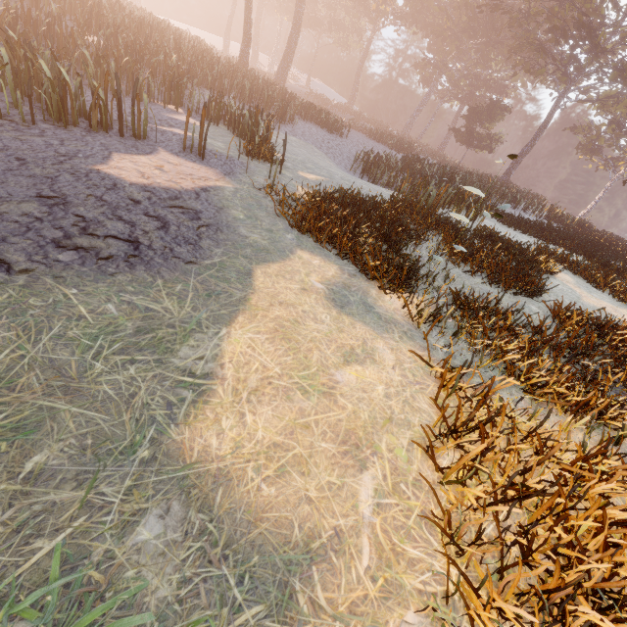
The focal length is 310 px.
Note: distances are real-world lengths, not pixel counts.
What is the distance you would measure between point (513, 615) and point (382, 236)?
247 inches

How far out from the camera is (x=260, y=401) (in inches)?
103

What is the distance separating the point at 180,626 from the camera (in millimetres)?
1463

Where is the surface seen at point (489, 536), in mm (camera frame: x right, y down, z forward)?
(1302, 1650, 2320)

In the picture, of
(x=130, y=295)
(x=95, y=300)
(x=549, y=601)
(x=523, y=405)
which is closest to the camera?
(x=549, y=601)

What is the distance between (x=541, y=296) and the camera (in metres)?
7.43

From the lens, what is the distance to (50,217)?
376 centimetres

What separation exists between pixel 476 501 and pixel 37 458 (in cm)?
285

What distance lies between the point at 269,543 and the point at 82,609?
891 mm

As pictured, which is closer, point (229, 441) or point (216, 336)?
point (229, 441)

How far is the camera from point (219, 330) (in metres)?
3.12

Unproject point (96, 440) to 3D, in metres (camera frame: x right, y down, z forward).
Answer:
(-1.37, 0.80, 1.98)

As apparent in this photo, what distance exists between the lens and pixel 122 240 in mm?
3834

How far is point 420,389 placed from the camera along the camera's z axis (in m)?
3.45

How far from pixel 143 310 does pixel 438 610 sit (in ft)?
10.4

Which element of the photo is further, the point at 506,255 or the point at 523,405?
the point at 506,255

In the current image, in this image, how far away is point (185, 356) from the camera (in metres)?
2.73

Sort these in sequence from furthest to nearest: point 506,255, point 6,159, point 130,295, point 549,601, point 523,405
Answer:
point 506,255 > point 6,159 > point 523,405 > point 130,295 > point 549,601

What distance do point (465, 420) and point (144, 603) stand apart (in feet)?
8.44

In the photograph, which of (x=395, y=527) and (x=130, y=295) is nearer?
(x=395, y=527)

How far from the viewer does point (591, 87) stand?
1265 inches

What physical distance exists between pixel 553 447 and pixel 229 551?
305 centimetres

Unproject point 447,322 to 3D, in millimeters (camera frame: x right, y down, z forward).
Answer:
(2168, 151, 5082)
